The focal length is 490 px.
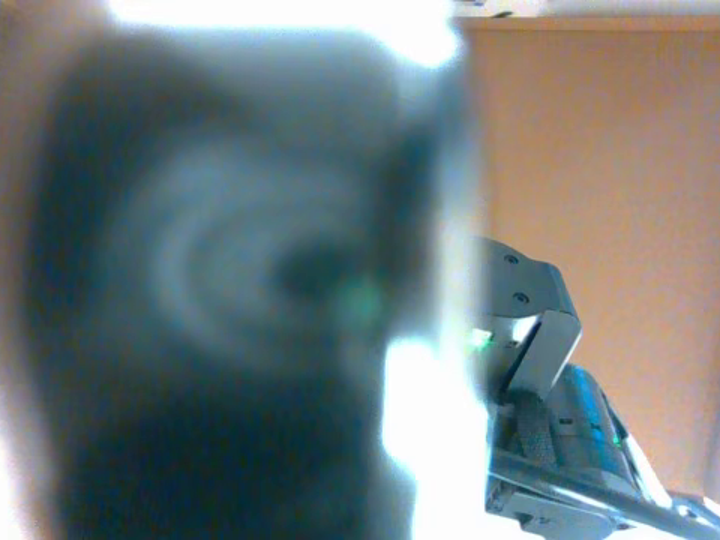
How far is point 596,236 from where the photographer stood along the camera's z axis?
90.4 cm

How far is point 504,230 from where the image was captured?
36.26 inches

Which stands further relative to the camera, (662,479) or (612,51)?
(662,479)

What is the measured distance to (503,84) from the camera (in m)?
0.886

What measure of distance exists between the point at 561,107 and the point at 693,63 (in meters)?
0.214

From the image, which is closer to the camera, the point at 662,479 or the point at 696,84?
the point at 696,84

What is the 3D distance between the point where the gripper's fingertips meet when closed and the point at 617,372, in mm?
980

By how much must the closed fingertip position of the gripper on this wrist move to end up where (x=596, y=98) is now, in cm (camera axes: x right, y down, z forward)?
(41.6, -33.2, 78.2)

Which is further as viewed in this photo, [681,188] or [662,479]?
[662,479]

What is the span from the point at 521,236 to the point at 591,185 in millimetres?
147

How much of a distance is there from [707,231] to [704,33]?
0.328 metres

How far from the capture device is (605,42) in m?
0.863

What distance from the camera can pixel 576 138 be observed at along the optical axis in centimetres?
88.8

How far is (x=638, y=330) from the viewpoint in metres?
0.918

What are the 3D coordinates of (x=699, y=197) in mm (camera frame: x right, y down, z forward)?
(582, -125, 881)

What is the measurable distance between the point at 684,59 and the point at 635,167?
0.616 feet

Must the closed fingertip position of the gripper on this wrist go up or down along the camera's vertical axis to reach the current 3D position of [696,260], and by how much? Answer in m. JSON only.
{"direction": "up", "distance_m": 0.051}

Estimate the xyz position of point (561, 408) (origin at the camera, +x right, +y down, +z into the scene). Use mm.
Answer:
(95, 66, 239)

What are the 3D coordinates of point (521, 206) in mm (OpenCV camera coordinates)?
(289, -115, 907)

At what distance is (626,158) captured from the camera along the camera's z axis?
0.885 metres

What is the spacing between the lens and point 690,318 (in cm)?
90.6

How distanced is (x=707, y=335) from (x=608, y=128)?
1.334ft

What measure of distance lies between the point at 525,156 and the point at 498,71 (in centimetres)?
15.9

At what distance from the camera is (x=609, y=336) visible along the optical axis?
92.4cm
